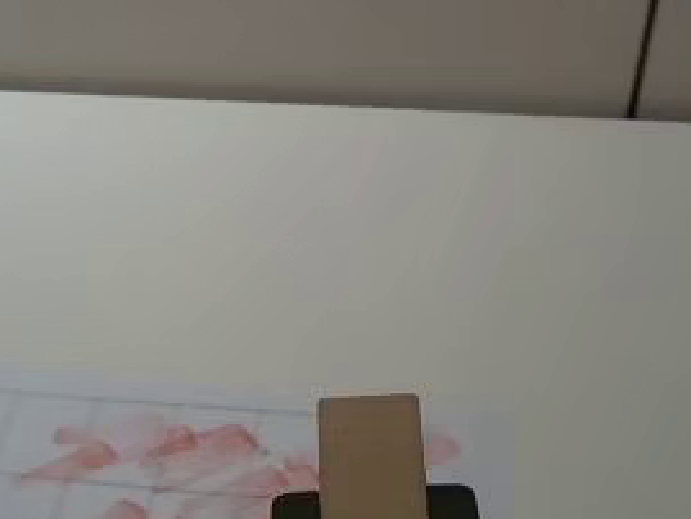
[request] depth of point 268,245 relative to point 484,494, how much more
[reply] 8.3 cm
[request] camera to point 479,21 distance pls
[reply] 47.8 cm
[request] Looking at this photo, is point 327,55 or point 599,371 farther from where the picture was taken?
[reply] Point 327,55
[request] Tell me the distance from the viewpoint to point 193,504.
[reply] 36.5 cm
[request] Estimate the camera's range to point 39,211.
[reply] 46.5 cm
